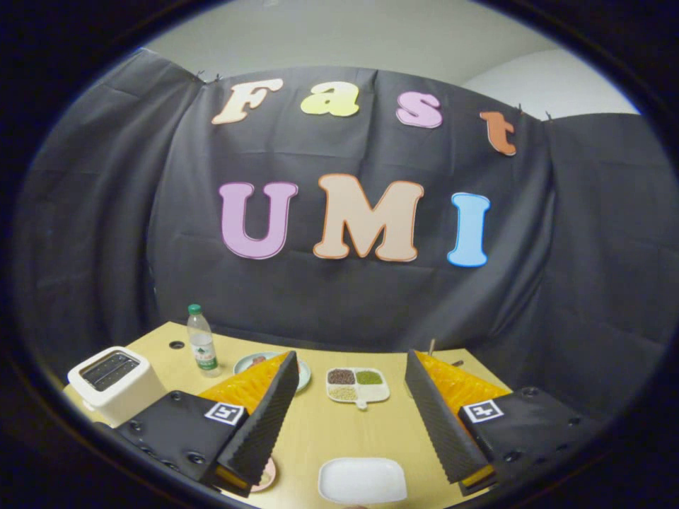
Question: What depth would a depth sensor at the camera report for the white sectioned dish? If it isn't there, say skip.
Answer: I'd say 50.1 centimeters.

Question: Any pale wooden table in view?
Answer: Yes

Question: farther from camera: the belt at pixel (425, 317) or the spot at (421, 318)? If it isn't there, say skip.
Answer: skip

